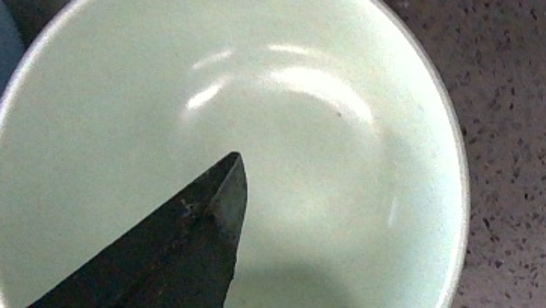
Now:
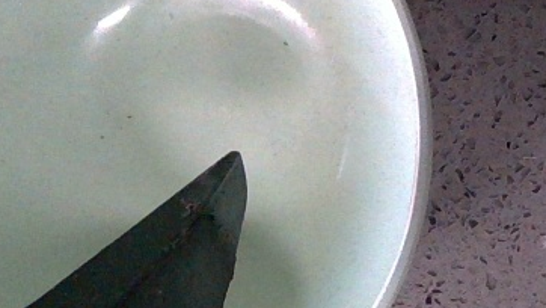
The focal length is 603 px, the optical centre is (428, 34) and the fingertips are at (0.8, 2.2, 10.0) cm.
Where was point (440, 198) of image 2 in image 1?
[470, 243]
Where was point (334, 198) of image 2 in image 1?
[383, 243]
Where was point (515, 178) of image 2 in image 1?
[532, 225]
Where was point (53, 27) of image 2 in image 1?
[155, 105]
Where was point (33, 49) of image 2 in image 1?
[140, 122]
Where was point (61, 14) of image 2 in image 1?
[161, 94]
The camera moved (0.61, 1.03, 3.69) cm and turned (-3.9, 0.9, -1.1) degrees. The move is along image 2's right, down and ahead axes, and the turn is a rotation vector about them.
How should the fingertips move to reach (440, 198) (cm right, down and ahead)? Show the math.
Match in image 1: (470, 243)
Lens distortion: small
Corrected for the turn = (470, 243) rotated by (3.9, -0.9, 1.1) degrees = (456, 199)
Parallax in x = 456 − 440 = 16 px
Pixels from centre = 456 − 428 = 28 px
Depth = (focal length × move right − pixels from centre × move ahead) ÷ parallax = (603 × 0.61 − 28 × 3.69) ÷ 16 = (367.83 − 103.32) ÷ 16 = 264.51 ÷ 16 = 16.5 cm
Right of the camera = (x − centre x) × depth ÷ focal length = (440 − 428) × 16.5 ÷ 603 = 0.3 cm
Down from the camera = (y − centre y) × depth ÷ focal length = (198 − 34) × 16.5 ÷ 603 = 4.5 cm
Offset = (right, down, depth) − fingertips = (0.3, 4.5, 16.5) − (0.8, 2.2, 10.0) = (-0.5, 2.3, 6.5) cm
Would closing now pinch that exact spot? no
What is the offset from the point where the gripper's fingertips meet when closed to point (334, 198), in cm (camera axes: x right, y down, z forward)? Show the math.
Match in image 1: (383, 243)
Lens distortion: small
Corrected for the turn = (383, 243) rotated by (3.9, -0.9, 1.1) degrees = (371, 197)
Parallax in x = 371 − 334 = 37 px
Pixels from centre = 371 − 428 = -57 px
Depth = (focal length × move right − pixels from centre × move ahead) ÷ parallax = (603 × 0.61 − (-57) × 3.69) ÷ 37 = (367.83 − (-210.33)) ÷ 37 = 578.16 ÷ 37 = 15.6 cm
Right of the camera = (x − centre x) × depth ÷ focal length = (334 − 428) × 15.6 ÷ 603 = -2.4 cm
Down from the camera = (y − centre y) × depth ÷ focal length = (198 − 34) × 15.6 ÷ 603 = 4.2 cm
Offset = (right, down, depth) − fingertips = (-2.4, 4.2, 15.6) − (0.8, 2.2, 10.0) = (-3.2, 2.0, 5.6) cm
Would closing now pinch that exact spot? no
